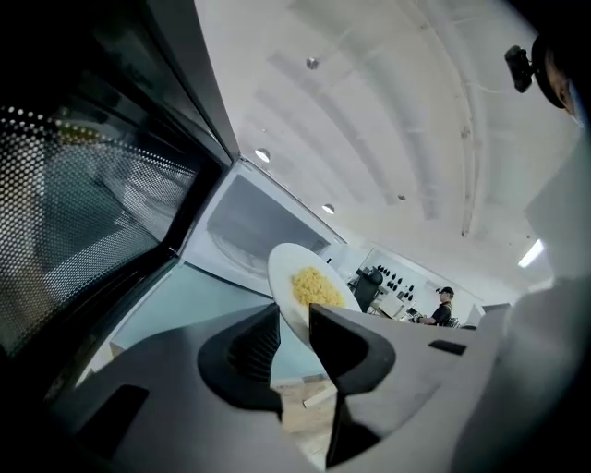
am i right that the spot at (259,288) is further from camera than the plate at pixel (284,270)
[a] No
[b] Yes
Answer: [b]
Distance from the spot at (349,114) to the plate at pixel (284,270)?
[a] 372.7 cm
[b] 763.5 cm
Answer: [a]
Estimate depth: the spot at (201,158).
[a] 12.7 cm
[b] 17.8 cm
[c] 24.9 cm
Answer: [a]
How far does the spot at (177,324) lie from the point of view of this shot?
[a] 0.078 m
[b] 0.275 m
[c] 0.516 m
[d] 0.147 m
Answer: [d]
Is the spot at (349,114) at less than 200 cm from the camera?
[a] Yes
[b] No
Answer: [b]
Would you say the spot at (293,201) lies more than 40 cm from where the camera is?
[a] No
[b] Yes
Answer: [a]
